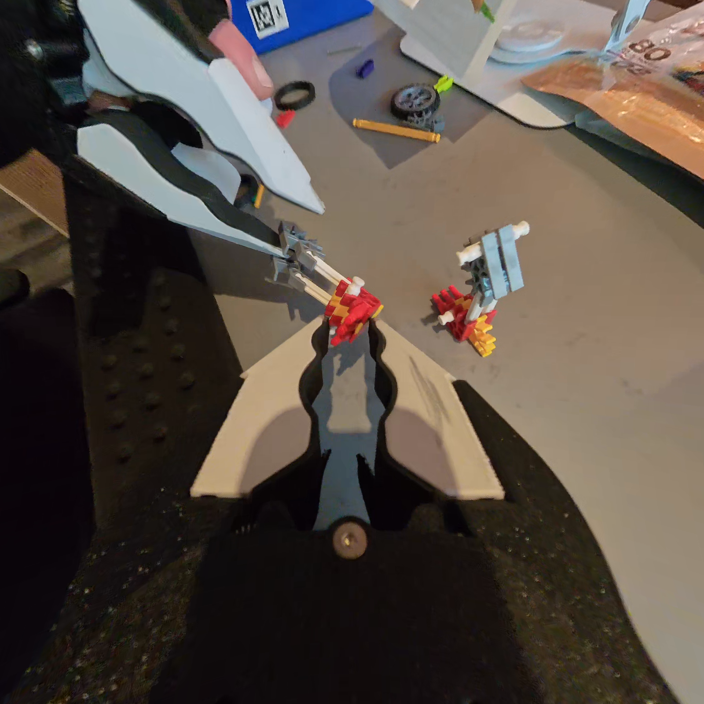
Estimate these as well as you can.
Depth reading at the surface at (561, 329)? It's about 17.7 cm away.
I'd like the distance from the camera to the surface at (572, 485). 14.6 cm or so.
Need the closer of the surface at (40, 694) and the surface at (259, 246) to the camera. The surface at (40, 694) is the nearer one.
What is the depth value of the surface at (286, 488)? The surface at (286, 488) sits about 6.7 cm away.
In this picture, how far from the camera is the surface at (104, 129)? Around 12.6 cm.
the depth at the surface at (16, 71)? Looks like 11.3 cm.
